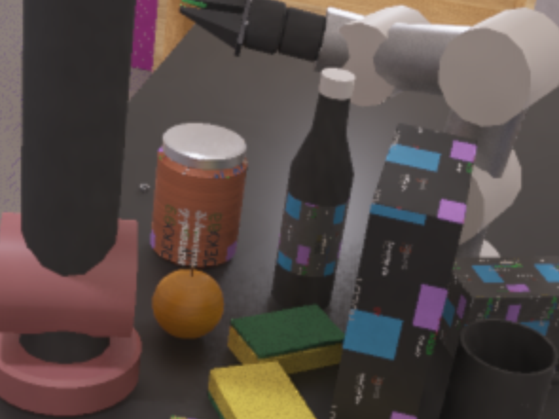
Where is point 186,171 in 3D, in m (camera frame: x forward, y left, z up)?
(1.093, 0.088, 0.035)

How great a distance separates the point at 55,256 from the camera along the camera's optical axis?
85.9 cm

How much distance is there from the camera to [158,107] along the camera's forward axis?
1495mm

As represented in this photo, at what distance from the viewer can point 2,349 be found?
0.918 m

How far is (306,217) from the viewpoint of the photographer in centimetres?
105.2

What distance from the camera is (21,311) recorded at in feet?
2.864

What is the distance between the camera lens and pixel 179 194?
43.46 inches

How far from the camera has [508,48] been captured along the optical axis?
1.018 metres

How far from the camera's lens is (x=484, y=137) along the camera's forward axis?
3.538 ft

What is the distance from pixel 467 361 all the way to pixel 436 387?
0.367ft

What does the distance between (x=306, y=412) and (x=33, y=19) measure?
36.9 cm

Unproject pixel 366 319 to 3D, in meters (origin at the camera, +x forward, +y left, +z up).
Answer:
(0.830, -0.064, -0.081)

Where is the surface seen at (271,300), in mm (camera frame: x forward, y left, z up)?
(1107, 7, -89)

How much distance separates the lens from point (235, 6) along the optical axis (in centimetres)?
125.8
